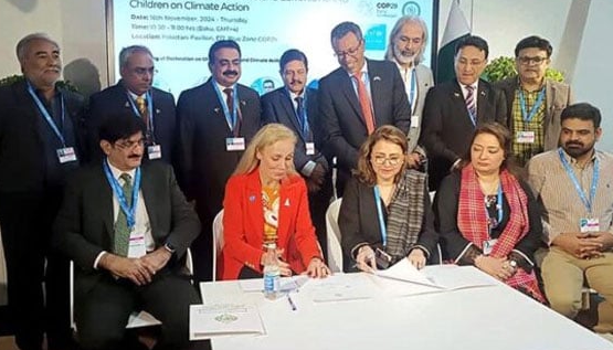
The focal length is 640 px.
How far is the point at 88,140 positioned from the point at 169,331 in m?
1.39

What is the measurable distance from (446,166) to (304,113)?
34.5 inches

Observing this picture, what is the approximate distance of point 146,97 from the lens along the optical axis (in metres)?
3.60

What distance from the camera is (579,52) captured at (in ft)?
16.4

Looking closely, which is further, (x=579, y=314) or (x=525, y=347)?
(x=579, y=314)

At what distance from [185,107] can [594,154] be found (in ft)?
7.22

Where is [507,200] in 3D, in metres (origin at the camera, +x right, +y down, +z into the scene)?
(0.95, 0.12, 3.06)

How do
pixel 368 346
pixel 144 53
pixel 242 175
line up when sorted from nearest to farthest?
pixel 368 346, pixel 242 175, pixel 144 53

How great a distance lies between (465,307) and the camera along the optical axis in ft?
7.00

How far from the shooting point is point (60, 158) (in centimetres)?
321

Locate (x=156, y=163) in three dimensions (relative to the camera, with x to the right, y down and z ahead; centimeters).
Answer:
(-69, -5, 290)

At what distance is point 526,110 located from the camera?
12.2 ft

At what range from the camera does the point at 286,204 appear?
2856 mm

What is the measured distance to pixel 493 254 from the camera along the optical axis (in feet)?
9.85

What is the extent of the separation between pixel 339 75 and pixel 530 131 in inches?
45.2

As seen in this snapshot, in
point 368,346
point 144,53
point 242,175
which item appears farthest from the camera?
point 144,53

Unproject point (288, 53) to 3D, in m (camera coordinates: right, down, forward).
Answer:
(-0.11, -0.73, 3.80)

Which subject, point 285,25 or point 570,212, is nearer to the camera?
point 570,212

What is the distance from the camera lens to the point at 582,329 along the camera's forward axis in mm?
1980

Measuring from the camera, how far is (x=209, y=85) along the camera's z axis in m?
3.63

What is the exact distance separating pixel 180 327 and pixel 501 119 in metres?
2.22

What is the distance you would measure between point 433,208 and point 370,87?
2.85 ft

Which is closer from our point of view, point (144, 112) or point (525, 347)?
point (525, 347)
